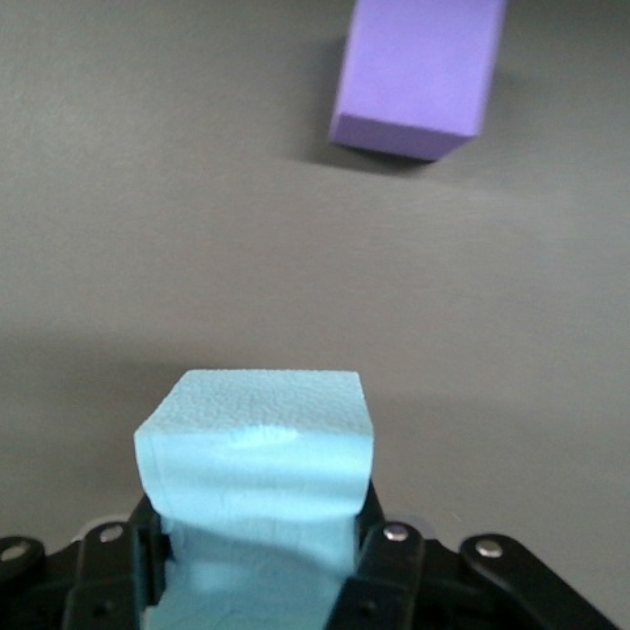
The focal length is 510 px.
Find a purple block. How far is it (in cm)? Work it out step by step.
Location: (419, 55)
Opposite edges: (345, 57), (488, 85)
Apparent size = sqrt((488 - 345)^2 + (85 - 57)^2) = 146 px
Physical size: about 6.4 cm
Distance from the camera = focal length * physical size / apparent size = 510 * 6.4 / 146 = 22.4 cm
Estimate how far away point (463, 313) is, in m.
0.29
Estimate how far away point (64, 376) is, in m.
0.29
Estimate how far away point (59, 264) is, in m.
0.29
